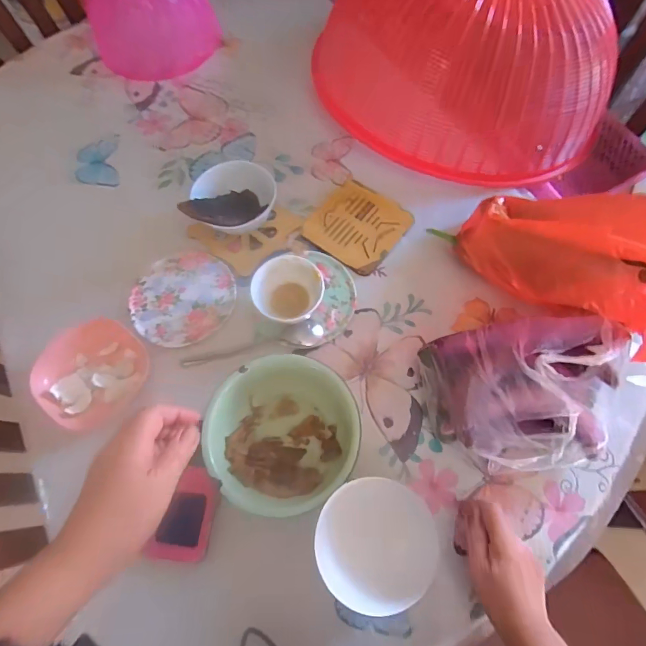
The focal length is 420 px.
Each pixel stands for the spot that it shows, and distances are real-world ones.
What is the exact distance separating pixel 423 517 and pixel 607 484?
27.3cm

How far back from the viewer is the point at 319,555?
0.437 m

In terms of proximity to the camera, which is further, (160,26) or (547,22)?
(160,26)

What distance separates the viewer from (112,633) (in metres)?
0.487

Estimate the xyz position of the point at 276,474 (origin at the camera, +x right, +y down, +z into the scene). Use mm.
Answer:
(-58, 188, 519)

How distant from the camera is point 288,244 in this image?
0.688 meters

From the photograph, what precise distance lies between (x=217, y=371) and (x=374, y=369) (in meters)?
0.225

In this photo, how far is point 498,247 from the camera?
1.866ft

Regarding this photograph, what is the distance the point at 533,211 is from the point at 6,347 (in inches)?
32.10

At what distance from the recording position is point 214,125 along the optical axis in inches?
32.96

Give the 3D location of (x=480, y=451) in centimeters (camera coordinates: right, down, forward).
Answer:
(18.1, 14.7, 48.0)

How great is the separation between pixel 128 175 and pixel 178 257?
0.744 ft

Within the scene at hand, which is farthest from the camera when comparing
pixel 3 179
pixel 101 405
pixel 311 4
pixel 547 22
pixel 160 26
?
pixel 311 4

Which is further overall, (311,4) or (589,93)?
(311,4)

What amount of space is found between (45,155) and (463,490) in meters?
0.916

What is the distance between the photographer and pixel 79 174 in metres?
0.777

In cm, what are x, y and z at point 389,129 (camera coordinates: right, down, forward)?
(11.8, -34.2, 74.0)

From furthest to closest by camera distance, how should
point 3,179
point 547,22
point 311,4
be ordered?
1. point 311,4
2. point 3,179
3. point 547,22

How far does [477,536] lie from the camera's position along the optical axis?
0.461m

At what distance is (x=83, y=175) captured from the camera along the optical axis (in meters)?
0.775

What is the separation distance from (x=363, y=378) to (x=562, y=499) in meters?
0.292

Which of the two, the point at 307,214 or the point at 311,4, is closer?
the point at 307,214

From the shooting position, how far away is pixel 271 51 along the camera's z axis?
1.031 meters
